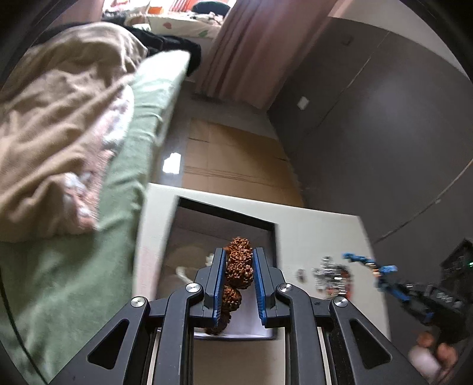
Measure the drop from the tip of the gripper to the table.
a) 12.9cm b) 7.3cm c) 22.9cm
b)

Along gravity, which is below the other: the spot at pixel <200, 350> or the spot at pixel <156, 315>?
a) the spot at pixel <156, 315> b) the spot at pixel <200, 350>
b)

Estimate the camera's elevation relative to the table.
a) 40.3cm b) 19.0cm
b)

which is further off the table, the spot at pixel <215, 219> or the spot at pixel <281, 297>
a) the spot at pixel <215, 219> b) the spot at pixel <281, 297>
b)

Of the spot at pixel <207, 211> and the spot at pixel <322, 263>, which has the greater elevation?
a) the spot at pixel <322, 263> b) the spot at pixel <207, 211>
b)

